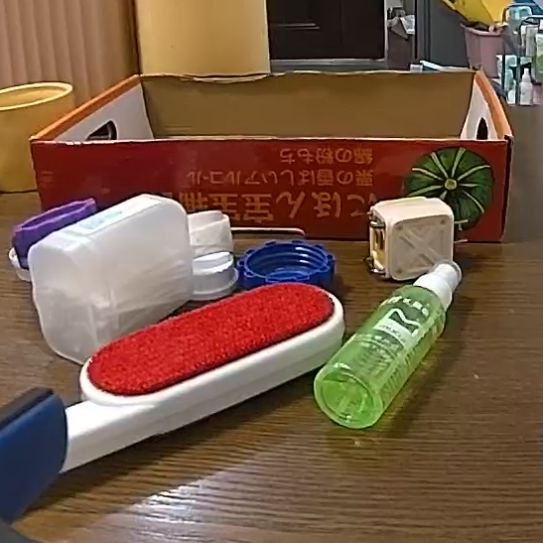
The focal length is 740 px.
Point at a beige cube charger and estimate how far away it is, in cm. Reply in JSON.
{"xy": [409, 233], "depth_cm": 42.3}
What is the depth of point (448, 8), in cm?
309.4
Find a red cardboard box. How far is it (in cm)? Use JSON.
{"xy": [305, 148], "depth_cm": 46.4}
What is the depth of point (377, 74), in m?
0.667
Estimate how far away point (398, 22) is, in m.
3.943
